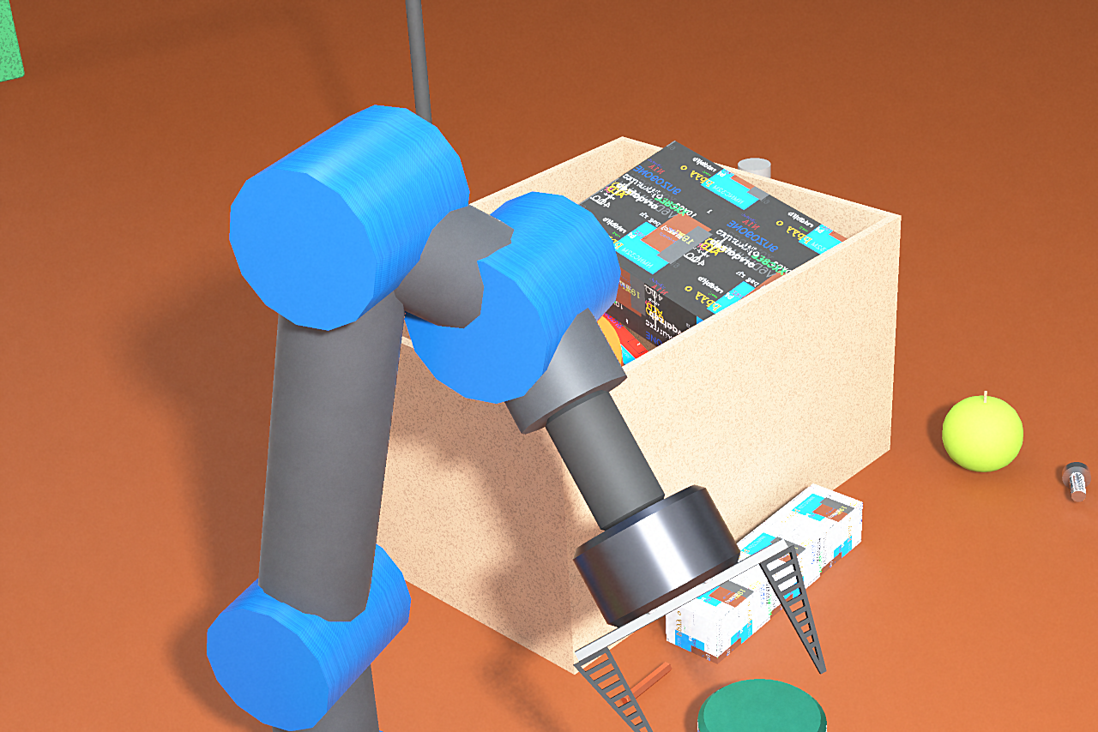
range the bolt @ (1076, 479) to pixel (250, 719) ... 0.69 meters
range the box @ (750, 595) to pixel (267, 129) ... 1.24 meters
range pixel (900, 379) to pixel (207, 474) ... 0.64 meters
